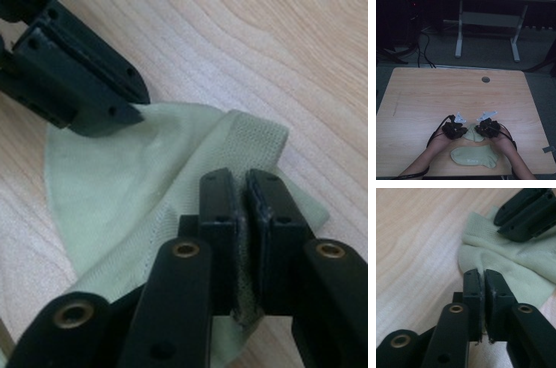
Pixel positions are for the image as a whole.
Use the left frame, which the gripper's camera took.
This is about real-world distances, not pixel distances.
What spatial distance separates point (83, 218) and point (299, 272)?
70 millimetres

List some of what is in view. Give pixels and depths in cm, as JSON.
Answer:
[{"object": "sock", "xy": [111, 184], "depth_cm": 10.7}]

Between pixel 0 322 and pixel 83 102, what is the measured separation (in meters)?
0.074

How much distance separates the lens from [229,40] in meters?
0.140

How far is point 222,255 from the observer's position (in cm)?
7.2

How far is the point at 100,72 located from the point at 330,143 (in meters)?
0.086

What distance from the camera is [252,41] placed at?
139mm

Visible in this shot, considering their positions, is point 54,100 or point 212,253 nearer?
point 212,253

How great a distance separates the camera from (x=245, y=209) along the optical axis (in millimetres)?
88

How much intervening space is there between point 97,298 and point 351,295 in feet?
0.146

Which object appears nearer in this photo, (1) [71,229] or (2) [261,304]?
(2) [261,304]

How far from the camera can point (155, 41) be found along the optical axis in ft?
0.462

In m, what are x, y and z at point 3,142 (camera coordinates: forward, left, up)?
(0.128, 0.067, 0.016)

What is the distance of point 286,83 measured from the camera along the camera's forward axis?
132 mm

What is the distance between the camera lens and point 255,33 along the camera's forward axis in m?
0.141

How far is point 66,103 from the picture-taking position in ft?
0.339

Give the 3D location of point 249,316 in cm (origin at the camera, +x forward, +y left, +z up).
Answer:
(8.3, -1.7, -3.4)

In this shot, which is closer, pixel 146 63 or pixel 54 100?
pixel 54 100
